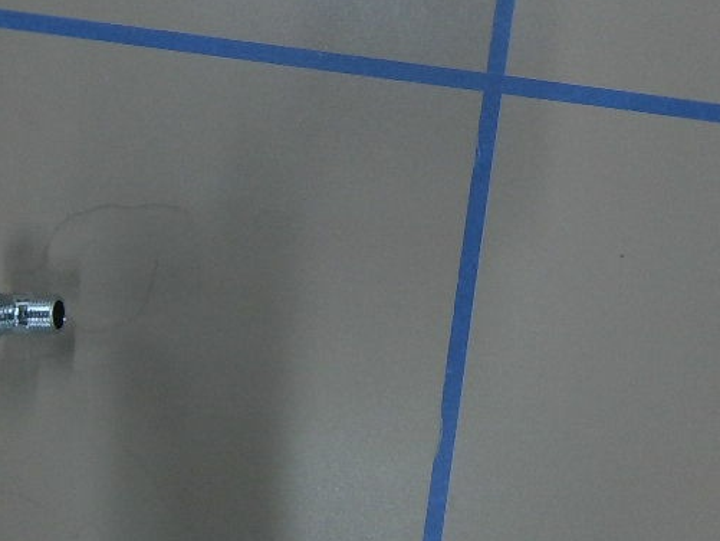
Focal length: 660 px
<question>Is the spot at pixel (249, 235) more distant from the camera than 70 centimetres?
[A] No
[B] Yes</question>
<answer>[A] No</answer>
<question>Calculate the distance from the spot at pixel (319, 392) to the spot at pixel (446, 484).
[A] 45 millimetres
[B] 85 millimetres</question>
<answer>[B] 85 millimetres</answer>
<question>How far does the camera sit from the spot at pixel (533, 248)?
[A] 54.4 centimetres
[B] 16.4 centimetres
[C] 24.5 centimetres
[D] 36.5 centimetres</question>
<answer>[D] 36.5 centimetres</answer>
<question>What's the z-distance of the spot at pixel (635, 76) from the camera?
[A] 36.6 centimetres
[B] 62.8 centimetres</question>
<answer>[A] 36.6 centimetres</answer>
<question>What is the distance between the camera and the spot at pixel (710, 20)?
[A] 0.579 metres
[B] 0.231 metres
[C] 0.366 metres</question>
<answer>[C] 0.366 metres</answer>
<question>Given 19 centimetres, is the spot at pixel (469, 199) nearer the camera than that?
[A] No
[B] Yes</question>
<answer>[A] No</answer>
